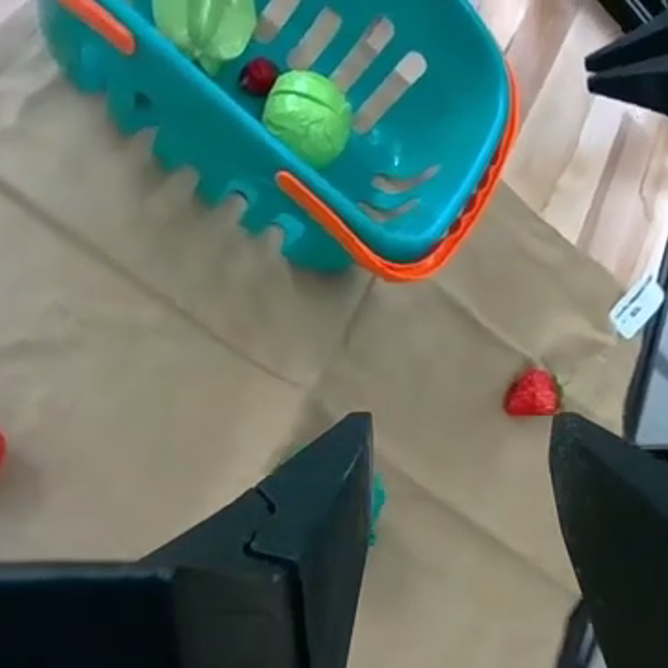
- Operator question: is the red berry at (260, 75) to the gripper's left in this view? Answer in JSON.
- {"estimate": true}
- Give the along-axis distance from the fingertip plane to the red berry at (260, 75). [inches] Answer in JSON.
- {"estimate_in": 10.8}
